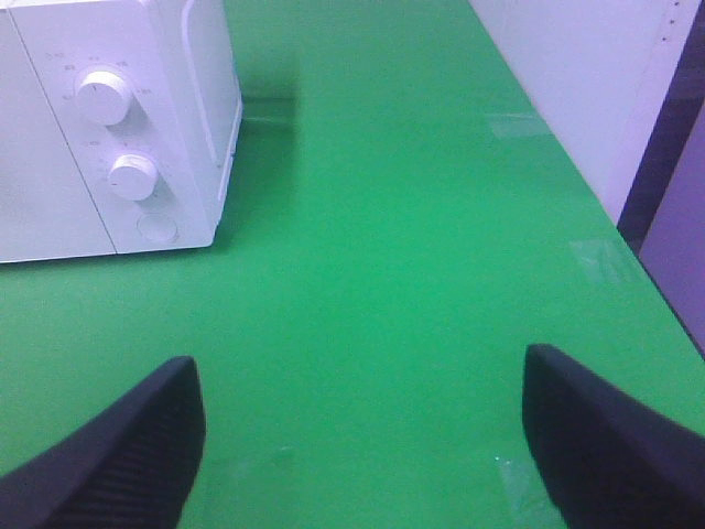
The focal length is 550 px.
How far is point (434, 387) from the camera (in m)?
0.42
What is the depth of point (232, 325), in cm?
47.1
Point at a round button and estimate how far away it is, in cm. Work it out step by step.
Location: (133, 176)
Endpoints: (123, 198), (144, 156)
Size in the image = sqrt((144 - 123)**2 + (198 - 156)**2) = 47 px
Actual size ~ 4.0 cm
Distance = focal length * actual size / size in the image = 550 * 4.0 / 47 = 46.8 cm
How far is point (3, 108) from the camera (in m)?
0.42
